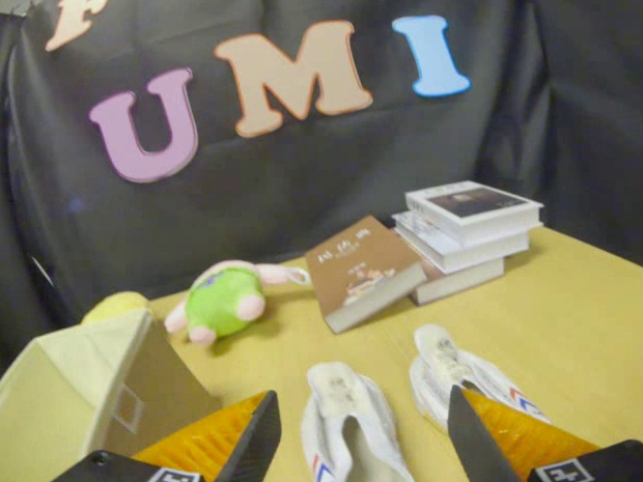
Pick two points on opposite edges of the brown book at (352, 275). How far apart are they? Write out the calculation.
True size ≈ 17.7 cm
Edges: (317, 296), (405, 244)
Size in pixels = sqrt((405 - 317)^2 + (296 - 244)^2) = 102 px
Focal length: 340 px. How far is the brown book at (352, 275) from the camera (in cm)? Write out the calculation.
Depth = focal length * true size / size in pixels = 340 * 17.7 / 102 = 59.0 cm
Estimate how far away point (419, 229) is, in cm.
66.3
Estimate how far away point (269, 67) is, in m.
0.715
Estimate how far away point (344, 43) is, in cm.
72.9
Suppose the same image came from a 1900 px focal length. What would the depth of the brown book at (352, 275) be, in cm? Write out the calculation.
Depth = focal length * true size / size in pixels = 1900 * 17.7 / 102 = 329.7 cm
